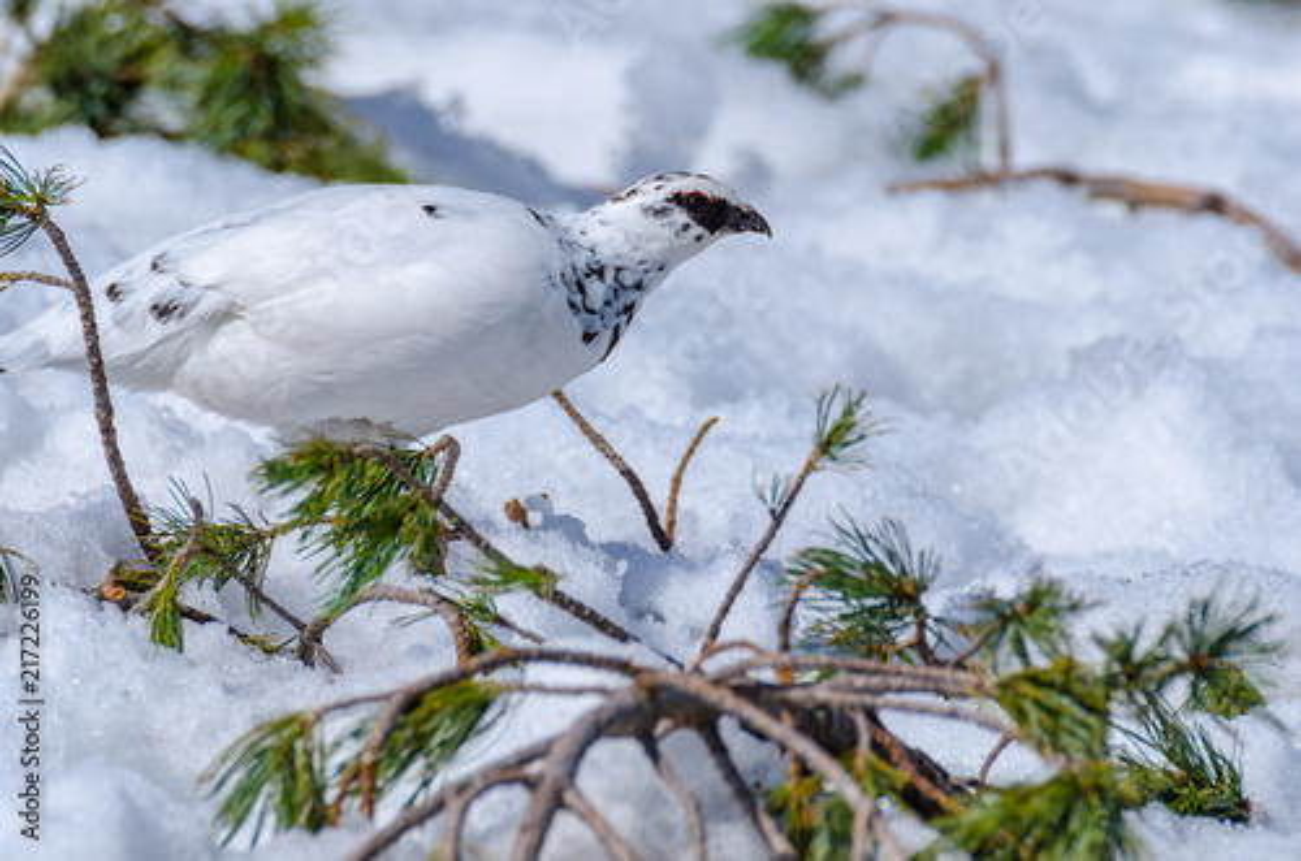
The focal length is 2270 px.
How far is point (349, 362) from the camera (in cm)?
92.0
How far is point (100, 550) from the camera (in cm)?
97.2
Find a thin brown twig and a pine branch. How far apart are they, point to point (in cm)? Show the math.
Thin brown twig: at (100, 386), depth ≈ 91.0 cm
Pine branch: at (823, 453), depth ≈ 86.9 cm
Offset across the image ≈ 28.7 cm
Depth offset = 91.0 − 86.9 = 4.1 cm
Total distance = √(offset across the image² + depth offset²) = √(28.7² + 4.1²) = 29.0 cm
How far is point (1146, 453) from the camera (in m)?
1.30
